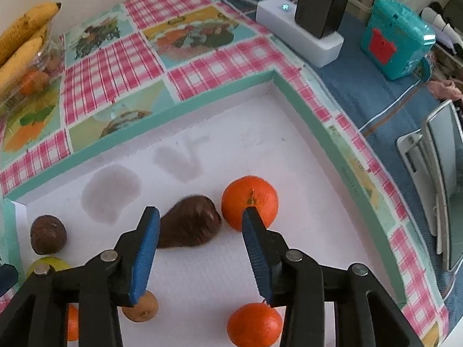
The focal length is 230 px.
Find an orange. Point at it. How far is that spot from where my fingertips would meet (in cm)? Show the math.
Where the fingertips would meet: at (201, 216), depth ≈ 12.9 cm
Orange: at (248, 191), depth ≈ 14.1 cm
Forward = object depth - fingertip depth = 14.1 - 12.9 = 1.2 cm
Right of the fingertips ≈ 3.0 cm
Down from the fingertips ≈ -1.3 cm
Straight-line distance = sqrt(forward^2 + right^2 + down^2) = sqrt(1.2^2 + 3.0^2 + (-1.3)^2) = 3.5 cm
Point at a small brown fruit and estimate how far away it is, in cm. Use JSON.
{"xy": [147, 307], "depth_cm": 12.6}
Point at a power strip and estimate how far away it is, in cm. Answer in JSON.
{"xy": [275, 12], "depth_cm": 23.2}
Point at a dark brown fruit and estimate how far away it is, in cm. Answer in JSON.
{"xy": [47, 232], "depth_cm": 15.0}
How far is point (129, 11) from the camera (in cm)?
31.6
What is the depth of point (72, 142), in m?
0.211
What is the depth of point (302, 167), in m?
0.174
